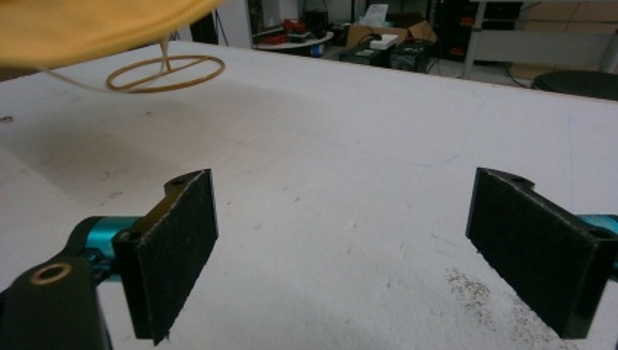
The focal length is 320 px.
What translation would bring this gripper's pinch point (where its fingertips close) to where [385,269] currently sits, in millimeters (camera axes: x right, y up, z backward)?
(30, -39, -46)

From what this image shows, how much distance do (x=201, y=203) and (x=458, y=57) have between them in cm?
282.4

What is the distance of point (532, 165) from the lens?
224mm

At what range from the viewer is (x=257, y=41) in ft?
8.57

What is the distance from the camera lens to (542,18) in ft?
6.03

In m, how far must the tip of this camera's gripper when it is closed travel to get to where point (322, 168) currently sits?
0.12

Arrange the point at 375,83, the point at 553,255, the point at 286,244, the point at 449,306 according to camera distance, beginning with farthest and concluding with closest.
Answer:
the point at 375,83 → the point at 286,244 → the point at 449,306 → the point at 553,255

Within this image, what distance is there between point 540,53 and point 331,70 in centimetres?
162.6

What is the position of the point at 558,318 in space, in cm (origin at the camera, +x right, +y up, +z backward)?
(5.6, -3.2, -7.0)

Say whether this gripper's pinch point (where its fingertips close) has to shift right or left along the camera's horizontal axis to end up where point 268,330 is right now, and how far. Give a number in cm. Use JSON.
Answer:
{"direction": "left", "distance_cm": 2.6}

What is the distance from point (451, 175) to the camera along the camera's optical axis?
21.8 centimetres

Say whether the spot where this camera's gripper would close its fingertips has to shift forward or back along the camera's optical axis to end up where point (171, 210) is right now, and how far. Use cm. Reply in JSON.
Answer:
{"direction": "back", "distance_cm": 3.6}

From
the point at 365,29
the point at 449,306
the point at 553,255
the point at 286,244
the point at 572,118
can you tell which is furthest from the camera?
the point at 365,29

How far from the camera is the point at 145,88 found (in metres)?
0.40

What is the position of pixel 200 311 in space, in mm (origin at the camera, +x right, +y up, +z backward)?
(-49, -62, -144)

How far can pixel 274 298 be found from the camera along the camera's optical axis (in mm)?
148

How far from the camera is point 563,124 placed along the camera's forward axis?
271 mm

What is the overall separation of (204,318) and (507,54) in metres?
1.90

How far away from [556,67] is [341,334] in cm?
211.4

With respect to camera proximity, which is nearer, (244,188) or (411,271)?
(411,271)

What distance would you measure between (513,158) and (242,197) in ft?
0.65

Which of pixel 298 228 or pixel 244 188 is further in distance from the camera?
pixel 244 188

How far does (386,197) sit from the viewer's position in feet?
0.67

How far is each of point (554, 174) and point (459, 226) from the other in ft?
0.31

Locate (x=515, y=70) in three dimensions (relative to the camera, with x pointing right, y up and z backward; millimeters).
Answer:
(1383, 700, -2095)

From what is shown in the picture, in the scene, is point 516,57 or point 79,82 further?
point 516,57

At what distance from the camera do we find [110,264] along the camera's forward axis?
0.222ft
